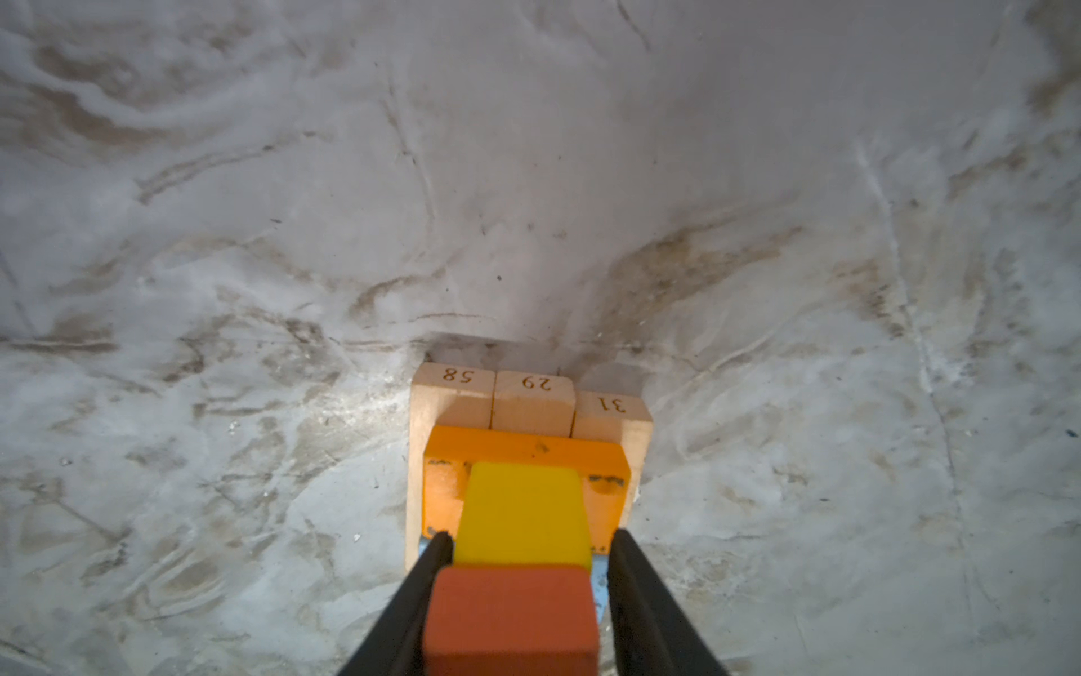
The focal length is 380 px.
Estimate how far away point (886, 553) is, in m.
0.157
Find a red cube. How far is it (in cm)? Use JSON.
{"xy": [514, 620], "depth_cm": 6.5}
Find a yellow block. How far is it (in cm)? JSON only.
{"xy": [524, 508], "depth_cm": 8.8}
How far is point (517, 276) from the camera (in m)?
0.114
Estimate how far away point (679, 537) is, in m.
0.152
